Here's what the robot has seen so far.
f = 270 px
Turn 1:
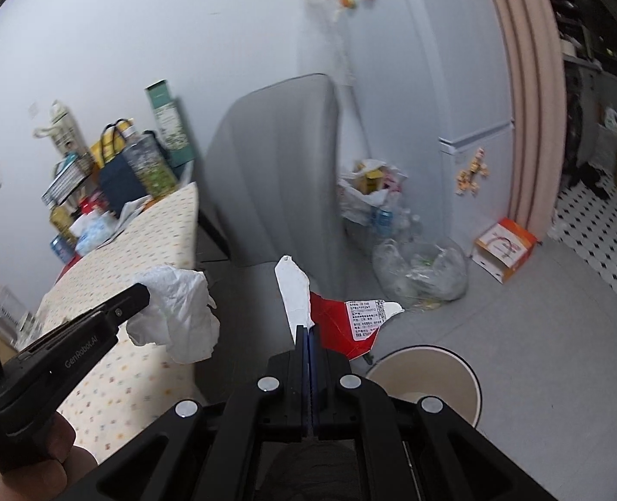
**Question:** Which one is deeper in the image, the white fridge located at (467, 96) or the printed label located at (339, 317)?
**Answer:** The white fridge

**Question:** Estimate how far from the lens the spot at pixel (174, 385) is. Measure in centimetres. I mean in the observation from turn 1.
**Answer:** 22.2 centimeters

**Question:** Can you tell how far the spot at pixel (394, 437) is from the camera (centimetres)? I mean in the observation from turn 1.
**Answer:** 5.2 centimeters

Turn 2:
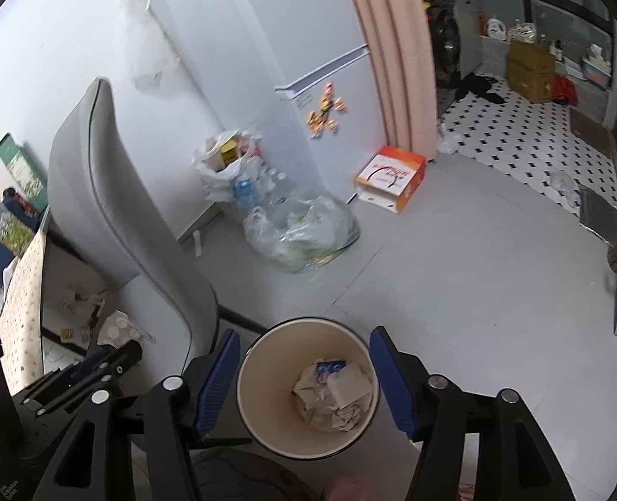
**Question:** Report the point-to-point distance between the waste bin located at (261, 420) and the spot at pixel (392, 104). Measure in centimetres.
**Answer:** 113.7 centimeters

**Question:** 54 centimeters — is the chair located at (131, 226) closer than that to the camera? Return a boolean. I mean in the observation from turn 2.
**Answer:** True

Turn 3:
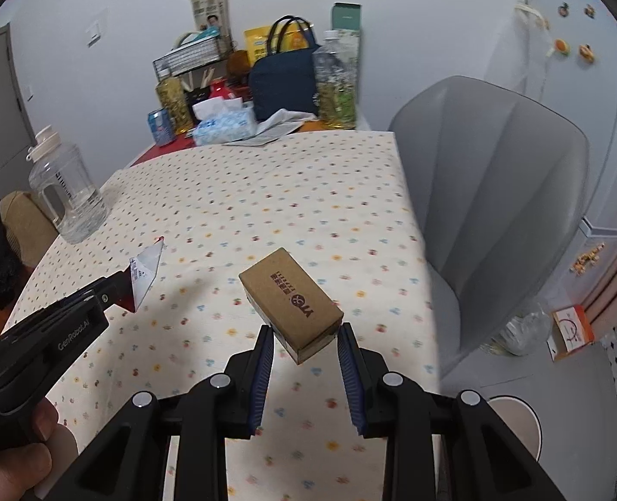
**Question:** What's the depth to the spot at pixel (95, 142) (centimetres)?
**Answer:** 95.4 centimeters

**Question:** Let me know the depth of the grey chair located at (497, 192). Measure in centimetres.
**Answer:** 41.2 centimeters

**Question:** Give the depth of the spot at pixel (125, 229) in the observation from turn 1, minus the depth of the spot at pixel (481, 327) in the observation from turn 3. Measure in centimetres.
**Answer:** 16.2 centimeters

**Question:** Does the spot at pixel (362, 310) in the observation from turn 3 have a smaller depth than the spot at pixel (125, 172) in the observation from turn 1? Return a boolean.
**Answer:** True

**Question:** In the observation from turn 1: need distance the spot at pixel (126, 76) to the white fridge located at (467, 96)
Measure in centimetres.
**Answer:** 122.7 centimeters

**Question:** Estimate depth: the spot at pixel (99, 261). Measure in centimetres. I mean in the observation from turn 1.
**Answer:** 51.8 centimeters

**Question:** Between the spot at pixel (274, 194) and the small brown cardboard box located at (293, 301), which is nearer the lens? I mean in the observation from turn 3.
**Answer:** The small brown cardboard box located at (293, 301)

